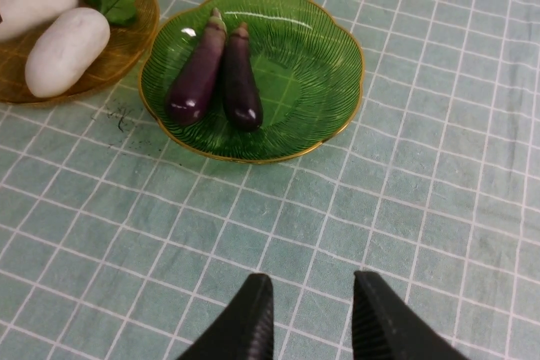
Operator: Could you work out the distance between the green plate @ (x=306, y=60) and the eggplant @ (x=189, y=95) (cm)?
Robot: 16.2 cm
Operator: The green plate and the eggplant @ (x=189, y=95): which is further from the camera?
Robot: the green plate
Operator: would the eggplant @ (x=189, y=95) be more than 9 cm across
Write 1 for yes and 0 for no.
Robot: 0
